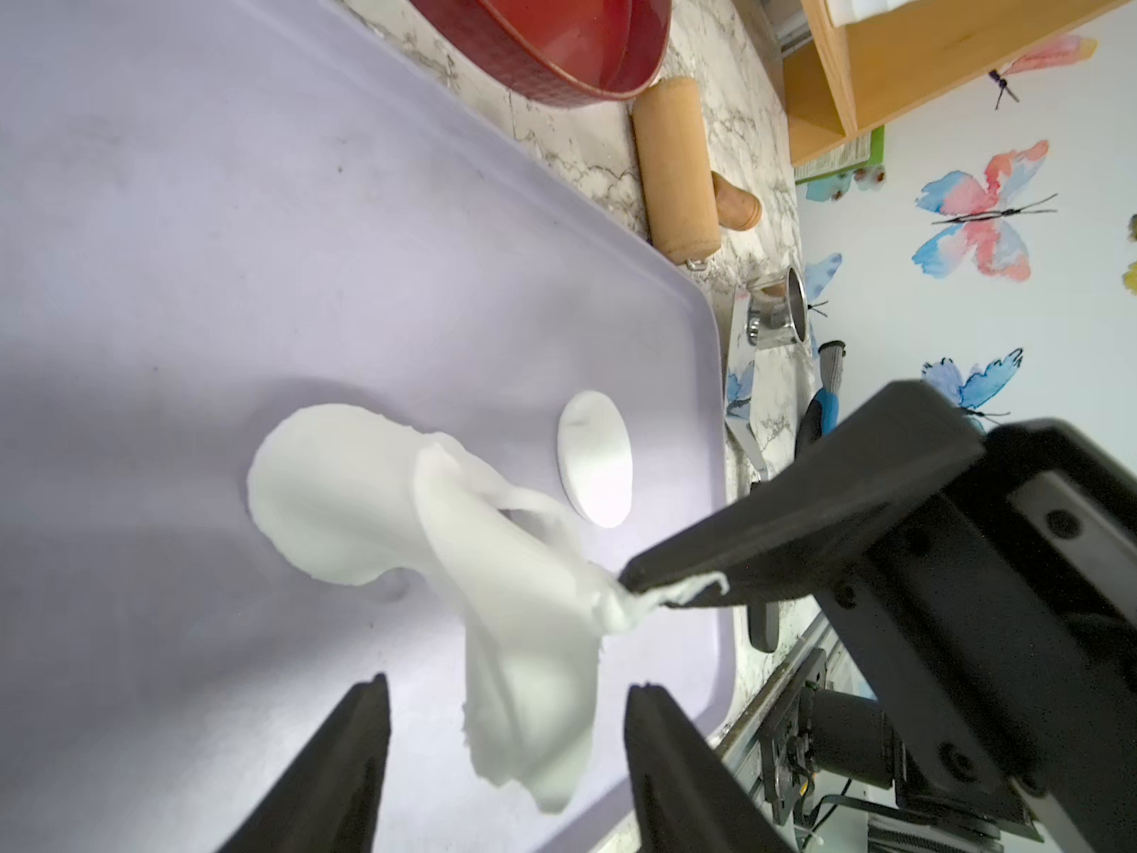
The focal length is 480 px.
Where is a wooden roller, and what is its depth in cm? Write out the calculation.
Position in the image: (667, 116)
Opposite edges: (641, 176), (709, 165)
Span in pixels = sqrt((709 - 641)^2 + (176 - 165)^2) = 69 px
Real span: about 4.0 cm
Depth = focal length * real span / span in pixels = 480 * 4.0 / 69 = 27.8 cm
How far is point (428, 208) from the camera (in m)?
0.175
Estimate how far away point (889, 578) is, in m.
0.117
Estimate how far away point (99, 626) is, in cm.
10.0
